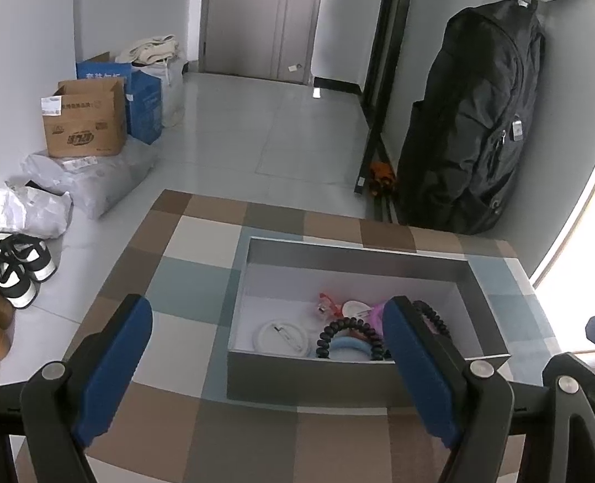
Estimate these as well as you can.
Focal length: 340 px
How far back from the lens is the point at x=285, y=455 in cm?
18.0 cm
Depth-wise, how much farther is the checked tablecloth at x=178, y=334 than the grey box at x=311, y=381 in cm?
4.9 cm
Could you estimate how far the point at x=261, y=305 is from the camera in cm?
26.7 cm
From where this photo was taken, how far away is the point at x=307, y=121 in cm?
175.8 cm
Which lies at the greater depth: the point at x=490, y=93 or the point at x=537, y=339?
the point at x=490, y=93
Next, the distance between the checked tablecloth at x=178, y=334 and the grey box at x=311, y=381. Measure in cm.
10.7 cm
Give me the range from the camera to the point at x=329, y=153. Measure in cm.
148.8 cm
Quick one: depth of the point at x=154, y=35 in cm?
155.2 cm
